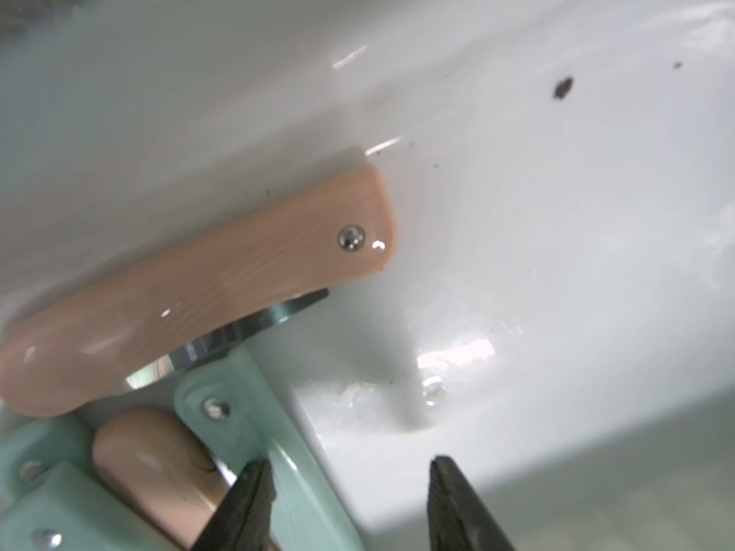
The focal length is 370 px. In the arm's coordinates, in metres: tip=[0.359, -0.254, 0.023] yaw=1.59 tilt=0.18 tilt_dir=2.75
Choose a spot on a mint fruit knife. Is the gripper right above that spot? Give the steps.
Mint fruit knife: pixel (312, 511)
Going straight down, the gripper lands at: (344, 441)
Offset right in the picture ~ -0.009 m
Offset up in the picture ~ -0.015 m
Picture right, in the arm's axes = (cos(yaw), sin(yaw)) = (cos(1.59), sin(1.59)) = (-0.019, 1.000)
Picture up, in the arm's axes = (-sin(yaw), cos(yaw)) = (-1.000, -0.019)
Move = offset right * picture right + offset up * picture up = -0.009 * (-0.019, 1.000) + (-0.015) * (-1.000, -0.019) = (0.015, -0.009) m
Goal = tip + move = (0.359, -0.254) + (0.015, -0.009) = (0.374, -0.263) m
Distance to move = sqrt(0.015**2 + (-0.009)**2) = 0.017 m
Lined up (within 0.02 m)? 0.017 < 0.02, so yes
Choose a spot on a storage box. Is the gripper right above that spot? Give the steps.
Storage box: pixel (567, 189)
Going straight down, the gripper lands at: (344, 441)
Offset right in the picture ~ 0.053 m
Offset up in the picture ~ 0.067 m
Picture right, in the arm's axes = (cos(yaw), sin(yaw)) = (cos(1.59), sin(1.59)) = (-0.019, 1.000)
Picture up, in the arm's axes = (-sin(yaw), cos(yaw)) = (-1.000, -0.019)
Move = offset right * picture right + offset up * picture up = 0.053 * (-0.019, 1.000) + 0.067 * (-1.000, -0.019) = (-0.068, 0.052) m
Goal = tip + move = (0.359, -0.254) + (-0.068, 0.052) = (0.291, -0.202) m
Distance to move = sqrt((-0.068)**2 + 0.052**2) = 0.086 m
Lined up (within 0.02 m)? 0.086 >= 0.02, so no
